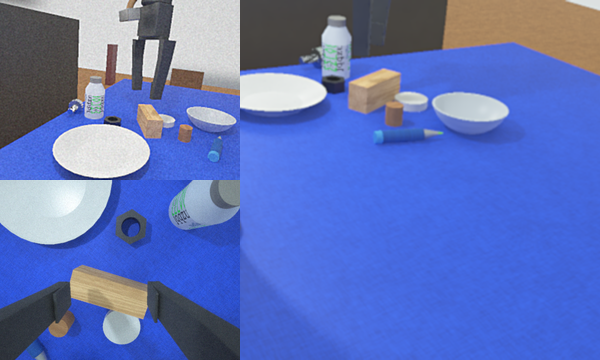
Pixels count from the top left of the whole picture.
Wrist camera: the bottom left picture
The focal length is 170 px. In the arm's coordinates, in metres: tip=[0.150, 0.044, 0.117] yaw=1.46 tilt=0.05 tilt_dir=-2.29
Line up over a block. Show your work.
Block: pixel (109, 291)
Spot straight below the gripper: (112, 282)
Gap right in the image ≈ -0.004 m
Gap up in the image ≈ -0.010 m
Image right, in the arm's axes = (cos(yaw), sin(yaw)) = (cos(1.46), sin(1.46)) = (0.111, 0.994)
Image up, in the arm's axes = (-sin(yaw), cos(yaw)) = (-0.994, 0.111)
Move = gap right · image right + gap up · image up = -0.004 · (0.111, 0.994) + (-0.010) · (-0.994, 0.111) = (0.009, -0.005) m
New position = tip + move = (0.150, 0.044) + (0.009, -0.005) = (0.159, 0.039) m
Distance to move = √(0.009² + (-0.005)²) = 0.010 m
Lined up already (within 0.02 m)? 0.010 < 0.02, so yes
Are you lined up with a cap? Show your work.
Cap: pixel (121, 327)
Spot straight below the gripper: (112, 282)
Gap right in the image ≈ 0.009 m
Gap up in the image ≈ -0.074 m
Image right, in the arm's axes = (cos(yaw), sin(yaw)) = (cos(1.46), sin(1.46)) = (0.111, 0.994)
Image up, in the arm's axes = (-sin(yaw), cos(yaw)) = (-0.994, 0.111)
Move = gap right · image right + gap up · image up = 0.009 · (0.111, 0.994) + (-0.074) · (-0.994, 0.111) = (0.075, 0.001) m
New position = tip + move = (0.150, 0.044) + (0.075, 0.001) = (0.225, 0.045) m
Distance to move = √(0.075² + 0.001²) = 0.075 m
Lined up (within 0.02 m)? 0.075 ≥ 0.02, so no
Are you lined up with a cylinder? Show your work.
Cylinder: pixel (62, 325)
Spot straight below the gripper: (112, 282)
Gap right in the image ≈ -0.070 m
Gap up in the image ≈ -0.064 m
Image right, in the arm's axes = (cos(yaw), sin(yaw)) = (cos(1.46), sin(1.46)) = (0.111, 0.994)
Image up, in the arm's axes = (-sin(yaw), cos(yaw)) = (-0.994, 0.111)
Move = gap right · image right + gap up · image up = -0.070 · (0.111, 0.994) + (-0.064) · (-0.994, 0.111) = (0.056, -0.077) m
New position = tip + move = (0.150, 0.044) + (0.056, -0.077) = (0.206, -0.033) m
Distance to move = √(0.056² + (-0.077)²) = 0.095 m
Lined up (within 0.02 m)? 0.095 ≥ 0.02, so no
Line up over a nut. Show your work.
Nut: pixel (132, 216)
Spot straight below the gripper: (112, 282)
Gap right in the image ≈ 0.024 m
Gap up in the image ≈ 0.080 m
Image right, in the arm's axes = (cos(yaw), sin(yaw)) = (cos(1.46), sin(1.46)) = (0.111, 0.994)
Image up, in the arm's axes = (-sin(yaw), cos(yaw)) = (-0.994, 0.111)
Move = gap right · image right + gap up · image up = 0.024 · (0.111, 0.994) + 0.080 · (-0.994, 0.111) = (-0.077, 0.033) m
New position = tip + move = (0.150, 0.044) + (-0.077, 0.033) = (0.073, 0.077) m
Distance to move = √((-0.077)² + 0.033²) = 0.084 m
Lined up already (within 0.02 m)? 0.084 ≥ 0.02, so no
